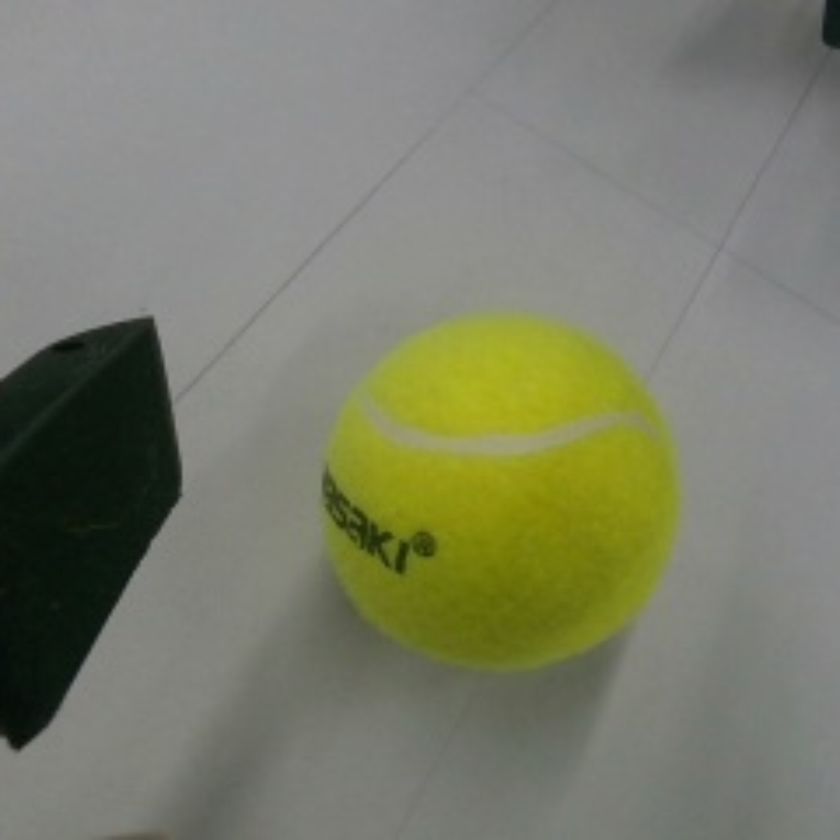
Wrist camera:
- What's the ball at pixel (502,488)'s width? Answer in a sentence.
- Width-wise, the ball at pixel (502,488) comes in at 6.1 cm.
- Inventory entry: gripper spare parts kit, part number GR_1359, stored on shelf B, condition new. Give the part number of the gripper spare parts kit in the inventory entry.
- GR_1359
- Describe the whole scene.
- A yellow tennis ball with a pale curved seam and dark lettering rests on a light grey floor marked with thin lines. A dark, angular gripper finger reaches in from the left, and a bit of another dark object shows at the top right corner.
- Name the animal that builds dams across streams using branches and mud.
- The beaver builds dams across streams using branches and mud.
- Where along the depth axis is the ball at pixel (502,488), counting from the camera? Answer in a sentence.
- In this image, the depth of the ball at pixel (502,488) is roughly 11.6 cm.
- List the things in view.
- Tennis ball, dark gripper finger, tiled floor
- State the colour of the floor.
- The floor is light grey.
